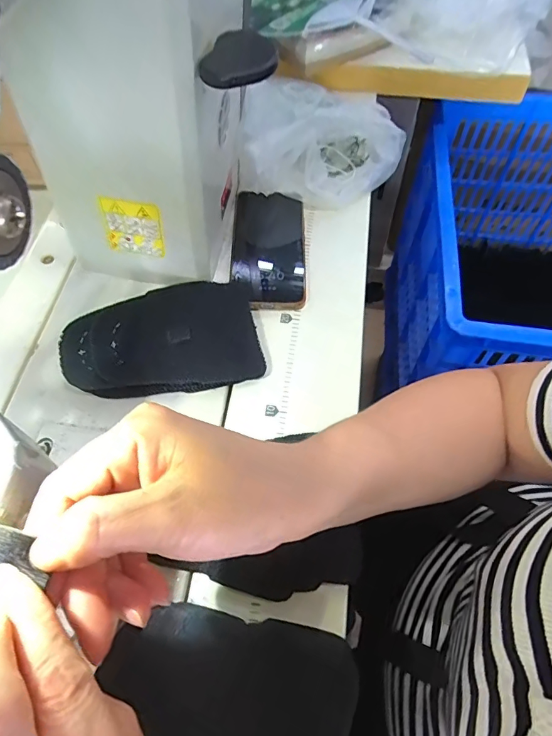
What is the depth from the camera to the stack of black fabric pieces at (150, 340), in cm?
39.8
